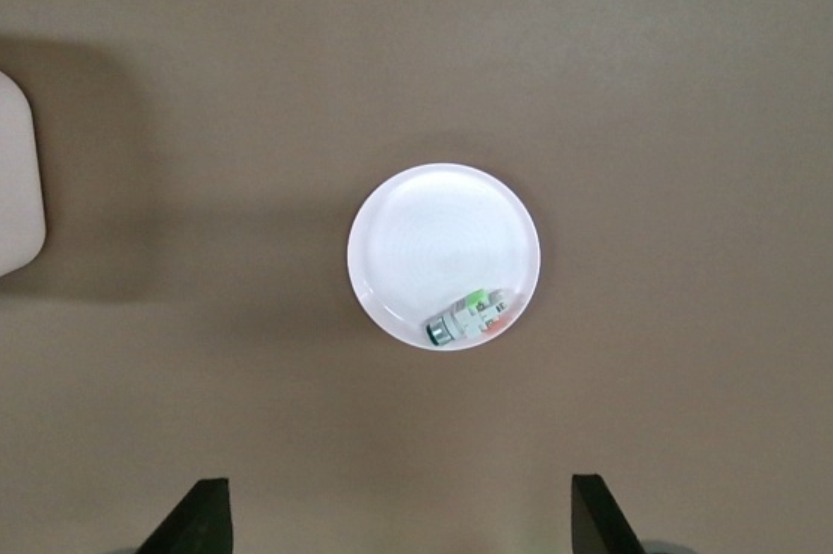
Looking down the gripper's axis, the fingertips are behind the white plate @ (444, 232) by 40.9 cm.
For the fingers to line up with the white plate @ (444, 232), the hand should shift 1.9 cm right.
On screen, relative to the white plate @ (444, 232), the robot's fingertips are lower.
